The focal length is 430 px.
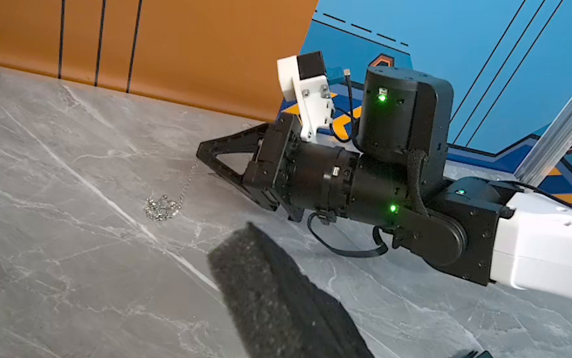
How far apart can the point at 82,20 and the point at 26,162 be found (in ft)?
0.614

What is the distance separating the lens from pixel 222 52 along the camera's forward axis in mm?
608

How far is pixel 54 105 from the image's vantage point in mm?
518

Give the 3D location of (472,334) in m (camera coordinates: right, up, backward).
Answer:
(0.218, -0.171, -0.469)

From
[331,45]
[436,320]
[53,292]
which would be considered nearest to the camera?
[53,292]

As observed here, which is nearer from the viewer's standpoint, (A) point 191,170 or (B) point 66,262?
(B) point 66,262

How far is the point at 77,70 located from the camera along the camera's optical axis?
587 millimetres

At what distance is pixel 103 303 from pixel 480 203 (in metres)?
0.299

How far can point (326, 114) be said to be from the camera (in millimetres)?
421

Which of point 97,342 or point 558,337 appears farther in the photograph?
point 558,337

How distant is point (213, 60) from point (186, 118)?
0.086 m

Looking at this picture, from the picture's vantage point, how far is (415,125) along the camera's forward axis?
0.321m

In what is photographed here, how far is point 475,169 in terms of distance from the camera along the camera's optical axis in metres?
0.814

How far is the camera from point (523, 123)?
32.34 inches

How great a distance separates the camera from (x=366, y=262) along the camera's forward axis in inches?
19.73

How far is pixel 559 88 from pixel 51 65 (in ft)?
2.715

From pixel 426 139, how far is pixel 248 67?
0.365m

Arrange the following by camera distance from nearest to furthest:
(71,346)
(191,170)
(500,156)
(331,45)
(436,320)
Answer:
1. (71,346)
2. (436,320)
3. (191,170)
4. (331,45)
5. (500,156)

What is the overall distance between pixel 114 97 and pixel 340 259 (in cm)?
32.1

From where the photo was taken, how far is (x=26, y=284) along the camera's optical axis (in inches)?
14.14

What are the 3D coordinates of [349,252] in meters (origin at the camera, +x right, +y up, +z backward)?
(0.076, -0.080, -0.493)

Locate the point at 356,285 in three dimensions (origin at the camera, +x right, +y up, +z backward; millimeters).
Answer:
(79, -111, -469)

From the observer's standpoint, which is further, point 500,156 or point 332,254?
point 500,156
